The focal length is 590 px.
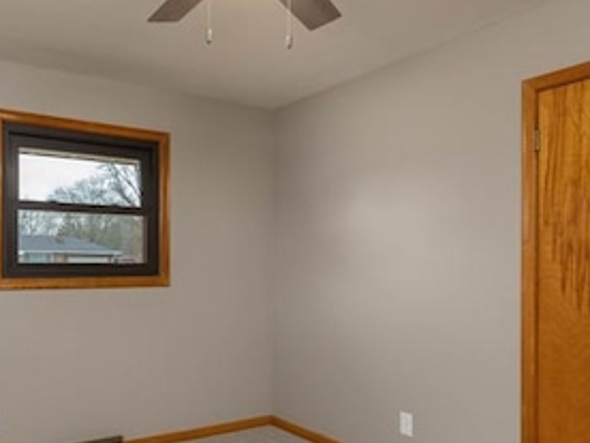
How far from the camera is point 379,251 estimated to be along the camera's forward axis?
361 centimetres

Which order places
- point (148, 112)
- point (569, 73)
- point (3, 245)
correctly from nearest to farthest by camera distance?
point (569, 73), point (3, 245), point (148, 112)

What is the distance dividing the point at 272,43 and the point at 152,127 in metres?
1.14

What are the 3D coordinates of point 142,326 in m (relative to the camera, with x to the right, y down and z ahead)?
(-1.04, 0.71, 3.79)

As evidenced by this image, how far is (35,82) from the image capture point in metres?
3.44

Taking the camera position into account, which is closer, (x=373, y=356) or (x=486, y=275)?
(x=486, y=275)

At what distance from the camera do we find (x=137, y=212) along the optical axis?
3.88m

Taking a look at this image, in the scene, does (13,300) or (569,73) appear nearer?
(569,73)

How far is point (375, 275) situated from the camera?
11.9ft

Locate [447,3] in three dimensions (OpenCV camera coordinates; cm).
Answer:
(67, -97, 282)

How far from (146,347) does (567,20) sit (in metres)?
2.95

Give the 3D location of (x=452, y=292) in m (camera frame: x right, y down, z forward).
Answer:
(0.80, 0.38, 3.17)

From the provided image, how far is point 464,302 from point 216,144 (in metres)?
2.07

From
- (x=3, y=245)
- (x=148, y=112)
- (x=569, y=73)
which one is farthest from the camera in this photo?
(x=148, y=112)

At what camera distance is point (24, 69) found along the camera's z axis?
3.40 meters

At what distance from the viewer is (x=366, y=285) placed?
3.68m

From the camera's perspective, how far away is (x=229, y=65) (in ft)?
11.5

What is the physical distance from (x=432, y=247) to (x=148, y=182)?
1.90m

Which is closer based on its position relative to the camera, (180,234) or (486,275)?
(486,275)

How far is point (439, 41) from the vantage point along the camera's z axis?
3299mm

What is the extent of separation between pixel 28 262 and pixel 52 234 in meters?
0.23

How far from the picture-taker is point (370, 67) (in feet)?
12.0

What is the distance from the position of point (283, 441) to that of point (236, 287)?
44.7 inches
